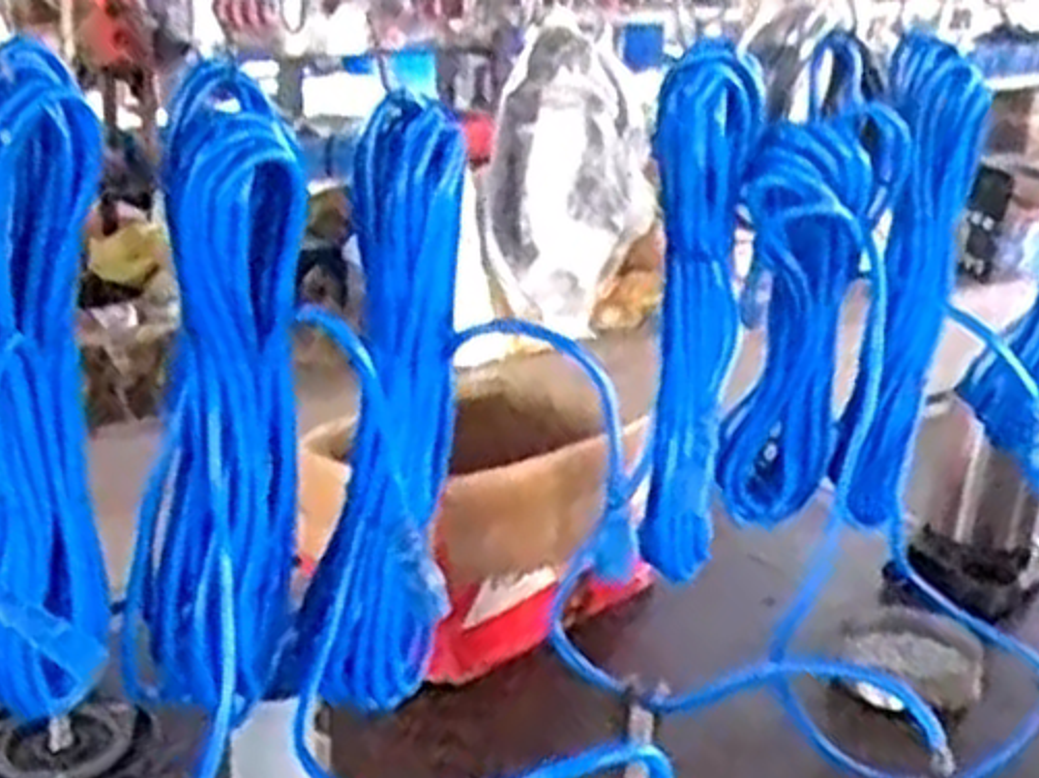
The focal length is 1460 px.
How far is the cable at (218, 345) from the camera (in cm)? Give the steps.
Edges: (230, 62), (202, 707)
Real span ≈ 35.4 cm
Span in the image = √((230 - 202)² + (707 - 62)²) = 646 px
Depth = focal length · real span / span in the image = 1460 · 35.4 / 646 = 80.0 cm
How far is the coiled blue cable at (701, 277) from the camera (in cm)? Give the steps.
Edges: (721, 40), (660, 574)
Real span ≈ 34.4 cm
Span in the image = √((721 - 660)² + (574 - 40)²) = 537 px
Depth = focal length · real span / span in the image = 1460 · 34.4 / 537 = 93.5 cm
